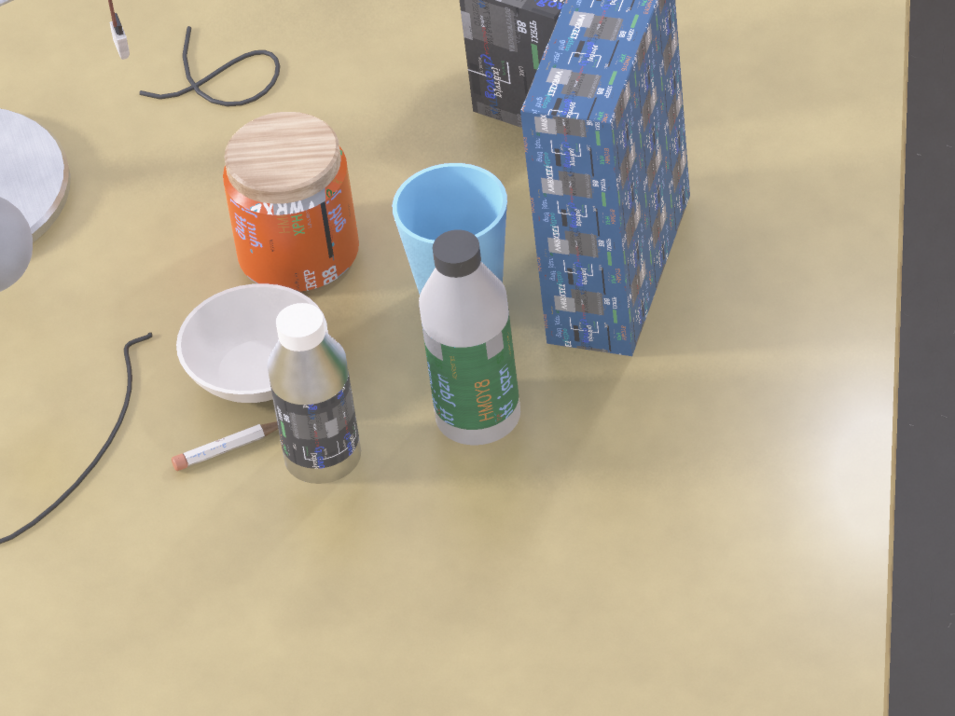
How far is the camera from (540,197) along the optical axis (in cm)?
277.9

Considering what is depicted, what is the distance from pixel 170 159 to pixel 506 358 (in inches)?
14.68

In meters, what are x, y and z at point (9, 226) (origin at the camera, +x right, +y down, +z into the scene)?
(-0.305, -0.086, 2.807)

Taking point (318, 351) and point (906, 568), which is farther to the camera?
point (906, 568)

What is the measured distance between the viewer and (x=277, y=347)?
2754 mm

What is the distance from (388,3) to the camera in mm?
3131

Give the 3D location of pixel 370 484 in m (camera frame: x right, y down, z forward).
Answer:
(-0.070, 0.083, 2.810)

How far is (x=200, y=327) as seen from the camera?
288.9 cm

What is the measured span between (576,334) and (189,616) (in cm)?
33.1

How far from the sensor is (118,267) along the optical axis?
2969 mm

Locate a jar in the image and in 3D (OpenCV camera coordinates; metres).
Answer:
(290, 201), at (-0.125, -0.104, 2.871)

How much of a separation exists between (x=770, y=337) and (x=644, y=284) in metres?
0.091

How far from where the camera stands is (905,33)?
3060mm

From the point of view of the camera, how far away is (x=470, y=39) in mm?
2990

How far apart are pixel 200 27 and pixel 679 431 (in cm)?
54.1

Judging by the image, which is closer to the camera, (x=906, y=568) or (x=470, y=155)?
(x=470, y=155)

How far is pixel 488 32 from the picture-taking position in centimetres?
297.4

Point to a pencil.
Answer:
(223,446)
